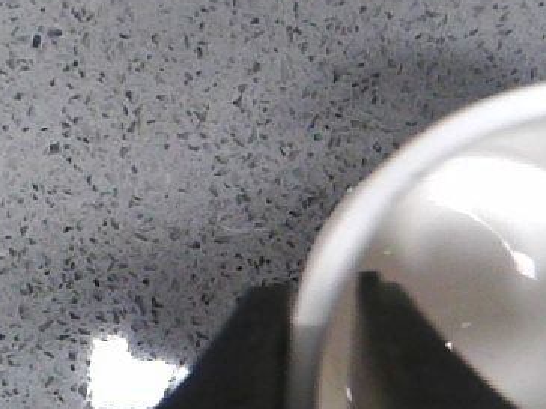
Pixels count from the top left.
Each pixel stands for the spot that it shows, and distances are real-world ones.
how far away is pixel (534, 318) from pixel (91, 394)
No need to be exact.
4 in.
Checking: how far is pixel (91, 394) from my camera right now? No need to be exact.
8 in.
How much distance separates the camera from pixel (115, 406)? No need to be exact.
8 in.
